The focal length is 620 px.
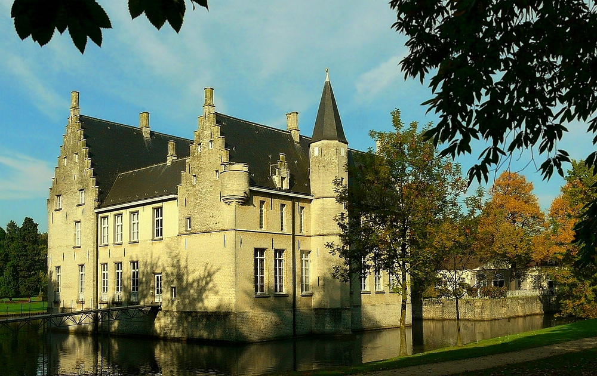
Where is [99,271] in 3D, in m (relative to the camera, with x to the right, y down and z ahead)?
(-12.14, 5.08, 37.69)

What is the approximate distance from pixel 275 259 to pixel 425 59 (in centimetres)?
2490

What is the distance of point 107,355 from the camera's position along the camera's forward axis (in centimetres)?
2669

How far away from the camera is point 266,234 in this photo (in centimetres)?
3219

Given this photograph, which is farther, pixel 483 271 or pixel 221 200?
pixel 483 271

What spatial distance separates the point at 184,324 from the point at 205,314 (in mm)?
1741

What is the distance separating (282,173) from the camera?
109 feet

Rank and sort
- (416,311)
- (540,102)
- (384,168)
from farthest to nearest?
(416,311) → (384,168) → (540,102)

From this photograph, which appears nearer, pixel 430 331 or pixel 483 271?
pixel 430 331

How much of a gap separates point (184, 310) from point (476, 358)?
18.7 m

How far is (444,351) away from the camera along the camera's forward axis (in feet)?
66.2

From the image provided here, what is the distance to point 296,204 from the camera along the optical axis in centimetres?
3391

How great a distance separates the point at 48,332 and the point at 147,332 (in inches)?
369

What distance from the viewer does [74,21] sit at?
3443mm

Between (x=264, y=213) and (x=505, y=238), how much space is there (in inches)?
915

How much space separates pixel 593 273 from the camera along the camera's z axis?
39.9 meters

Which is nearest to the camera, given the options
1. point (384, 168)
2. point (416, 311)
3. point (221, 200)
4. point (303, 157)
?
point (384, 168)

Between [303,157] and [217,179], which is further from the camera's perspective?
[303,157]

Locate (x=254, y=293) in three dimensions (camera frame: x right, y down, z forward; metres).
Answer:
(-2.22, 5.29, 30.88)

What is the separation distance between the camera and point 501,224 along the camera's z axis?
48.1 meters

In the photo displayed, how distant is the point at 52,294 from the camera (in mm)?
40625

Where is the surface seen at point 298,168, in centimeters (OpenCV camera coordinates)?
(2, -113, 3616)

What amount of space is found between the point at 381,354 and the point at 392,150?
8424mm
